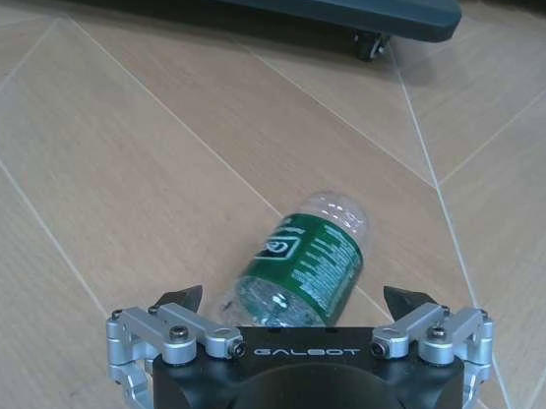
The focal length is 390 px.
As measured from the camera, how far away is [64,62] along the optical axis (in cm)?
39.0

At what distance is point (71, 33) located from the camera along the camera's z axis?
1.388ft

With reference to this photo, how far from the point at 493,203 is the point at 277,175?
0.214m

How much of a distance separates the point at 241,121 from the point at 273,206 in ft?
0.356

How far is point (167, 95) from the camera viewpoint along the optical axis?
0.385 metres

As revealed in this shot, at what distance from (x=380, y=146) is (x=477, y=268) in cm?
15.0

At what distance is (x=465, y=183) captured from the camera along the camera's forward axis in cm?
38.4

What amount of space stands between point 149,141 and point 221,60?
0.513 feet

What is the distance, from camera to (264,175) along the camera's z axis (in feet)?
1.119

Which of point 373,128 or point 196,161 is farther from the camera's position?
point 373,128

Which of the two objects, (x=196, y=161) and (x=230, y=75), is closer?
(x=196, y=161)

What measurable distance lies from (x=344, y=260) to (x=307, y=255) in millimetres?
24

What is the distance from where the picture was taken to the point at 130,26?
0.453 meters

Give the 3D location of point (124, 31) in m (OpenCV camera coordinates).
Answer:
(-0.171, -0.200, 0.444)

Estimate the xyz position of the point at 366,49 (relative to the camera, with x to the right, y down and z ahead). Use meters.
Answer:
(0.118, -0.195, 0.483)

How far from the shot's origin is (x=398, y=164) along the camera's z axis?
1.260 feet

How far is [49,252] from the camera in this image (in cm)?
26.1

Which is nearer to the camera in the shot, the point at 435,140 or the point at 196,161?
the point at 196,161

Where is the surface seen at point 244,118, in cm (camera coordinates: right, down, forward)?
(-2.8, -8.6, 38.5)

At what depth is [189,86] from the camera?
402 millimetres

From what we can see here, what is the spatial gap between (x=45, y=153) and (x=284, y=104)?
0.230m

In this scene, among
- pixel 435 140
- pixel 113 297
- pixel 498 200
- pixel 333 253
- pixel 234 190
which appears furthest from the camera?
pixel 435 140

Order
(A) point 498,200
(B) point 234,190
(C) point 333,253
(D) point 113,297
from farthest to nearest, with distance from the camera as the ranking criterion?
(A) point 498,200
(B) point 234,190
(D) point 113,297
(C) point 333,253
